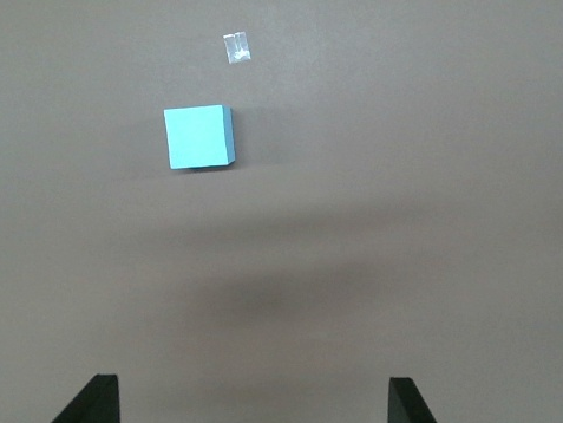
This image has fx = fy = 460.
The estimated width of the blue block at <201, 131> is 2.5 inches.
Measured from the camera, the small white square at <237, 49> is 19.2 inches away.
The depth at the blue block at <201, 131> is 18.1 inches.
